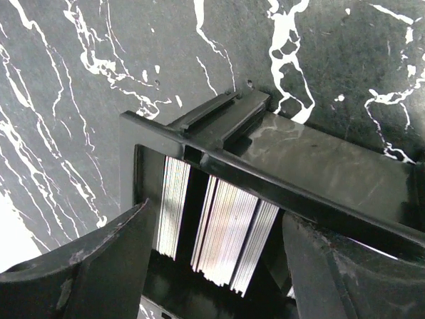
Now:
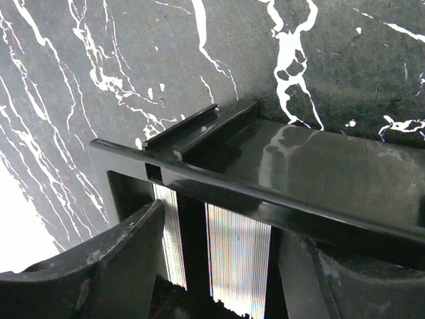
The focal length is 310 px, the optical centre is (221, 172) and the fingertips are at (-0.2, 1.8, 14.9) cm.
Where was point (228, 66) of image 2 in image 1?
[225, 47]
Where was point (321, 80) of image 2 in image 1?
[313, 58]
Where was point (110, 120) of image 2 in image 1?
[100, 104]
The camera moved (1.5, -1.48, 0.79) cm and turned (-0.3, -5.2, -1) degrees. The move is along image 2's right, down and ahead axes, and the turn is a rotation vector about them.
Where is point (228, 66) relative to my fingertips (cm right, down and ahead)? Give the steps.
Same point in image 1: (225, 47)
Lens distortion: small
With the camera's turn undone = (225, 47) rotated by (0.3, 5.2, 1) degrees = (256, 45)
Disparity in x = 256 − 228 = 28 px
Pixels from centre = 256 − 221 = 35 px
Depth = (focal length × move right − pixels from centre × move ahead) / disparity = (310 × 1.5 − 35 × 0.79) / 28 = (465 − 27.65) / 28 = 437.35 / 28 = 15.6 cm
Right of the camera = (x − centre x) × depth / focal length = (228 − 221) × 15.6 / 310 = 0.4 cm
Down from the camera = (y − centre y) × depth / focal length = (66 − 172) × 15.6 / 310 = -5.3 cm
From the fingertips = (right, down, depth) − fingertips = (0.4, -5.3, 15.6) − (-0.2, 1.8, 14.9) = (0.6, -7.1, 0.7) cm
Would closing now pinch that exact spot? no
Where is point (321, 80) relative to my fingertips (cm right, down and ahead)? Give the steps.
Same point in image 1: (313, 58)
Lens distortion: small
With the camera's turn undone = (313, 58) rotated by (0.3, 5.2, 1) degrees = (347, 54)
Disparity in x = 347 − 321 = 26 px
Pixels from centre = 347 − 221 = 126 px
Depth = (focal length × move right − pixels from centre × move ahead) / disparity = (310 × 1.5 − 126 × 0.79) / 26 = (465 − 99.54) / 26 = 365.46 / 26 = 14.1 cm
Right of the camera = (x − centre x) × depth / focal length = (321 − 221) × 14.1 / 310 = 4.5 cm
Down from the camera = (y − centre y) × depth / focal length = (80 − 172) × 14.1 / 310 = -4.2 cm
From the fingertips = (right, down, depth) − fingertips = (4.5, -4.2, 14.1) − (-0.2, 1.8, 14.9) = (4.7, -6.0, -0.8) cm
Would closing now pinch that exact spot? no
